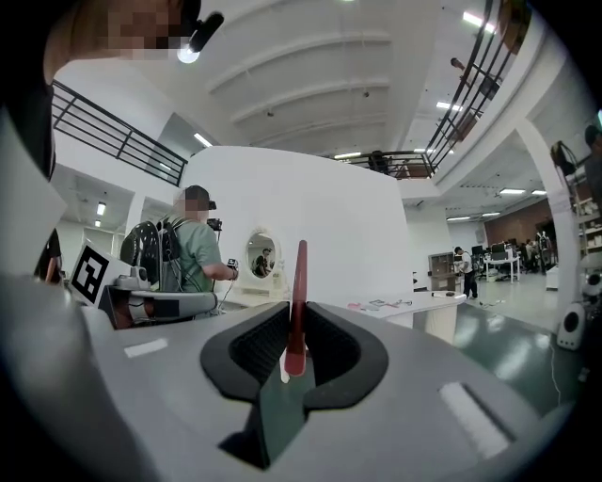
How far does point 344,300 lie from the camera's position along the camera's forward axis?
1292 mm

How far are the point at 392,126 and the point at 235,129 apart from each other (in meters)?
6.07

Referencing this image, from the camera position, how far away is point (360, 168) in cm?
159.9

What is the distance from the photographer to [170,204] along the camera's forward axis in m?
2.55

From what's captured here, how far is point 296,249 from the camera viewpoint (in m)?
1.66

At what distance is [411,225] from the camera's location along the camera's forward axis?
150.70 inches

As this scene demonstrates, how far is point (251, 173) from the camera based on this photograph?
2051mm

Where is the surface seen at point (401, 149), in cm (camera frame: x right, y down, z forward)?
(381.7, -332.9, 417.8)

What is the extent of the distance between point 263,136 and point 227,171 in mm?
4361

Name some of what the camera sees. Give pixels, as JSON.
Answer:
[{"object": "thin reddish stick", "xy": [296, 302]}]

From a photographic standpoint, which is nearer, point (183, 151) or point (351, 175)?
point (351, 175)

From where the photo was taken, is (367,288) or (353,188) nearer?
(367,288)

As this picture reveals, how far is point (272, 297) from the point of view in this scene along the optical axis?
4.868 ft

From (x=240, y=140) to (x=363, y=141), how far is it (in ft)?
17.70

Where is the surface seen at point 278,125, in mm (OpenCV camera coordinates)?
(-830, -4436, 4759)

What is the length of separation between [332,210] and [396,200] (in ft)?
2.51

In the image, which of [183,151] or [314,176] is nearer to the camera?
[314,176]

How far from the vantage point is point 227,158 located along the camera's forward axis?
7.591 feet
